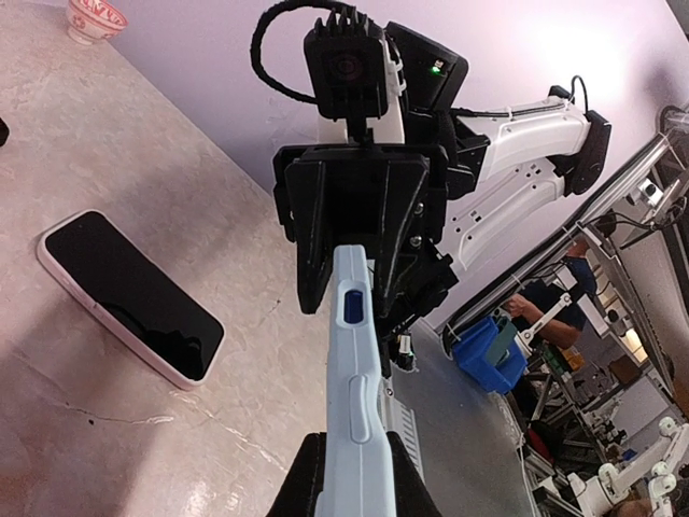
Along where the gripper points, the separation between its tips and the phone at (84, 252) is fourteen centimetres.
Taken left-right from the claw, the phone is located eighteen centimetres left.
